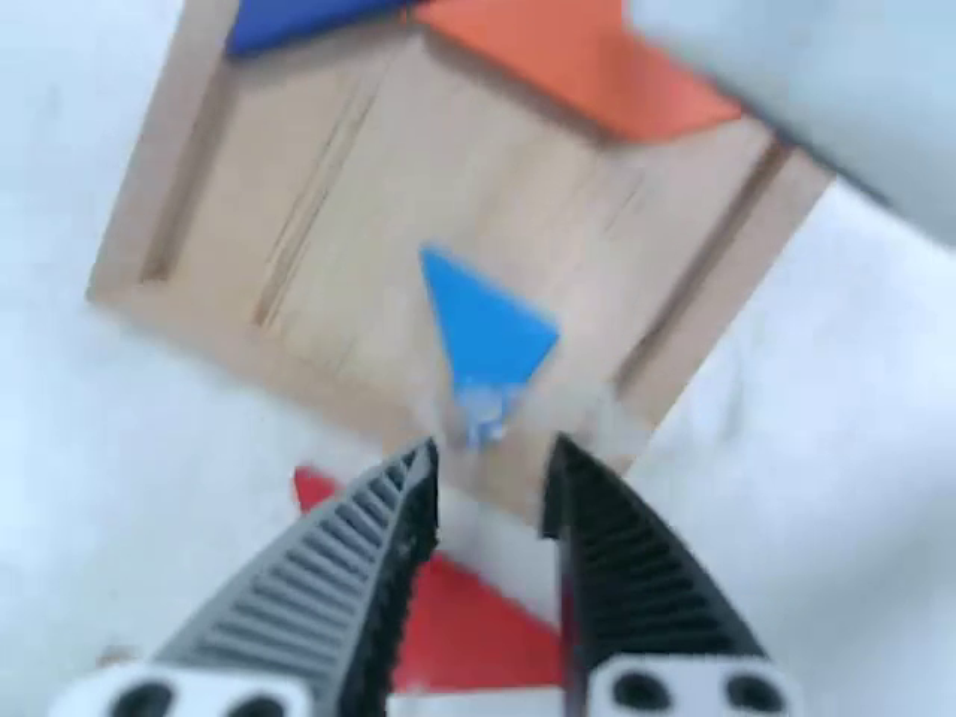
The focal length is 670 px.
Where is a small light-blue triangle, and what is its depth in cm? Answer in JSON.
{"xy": [486, 327], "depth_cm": 15.0}
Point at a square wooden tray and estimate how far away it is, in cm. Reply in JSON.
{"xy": [157, 224], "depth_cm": 15.0}
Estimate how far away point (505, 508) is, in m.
0.163
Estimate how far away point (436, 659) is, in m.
0.179
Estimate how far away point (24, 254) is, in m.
0.155
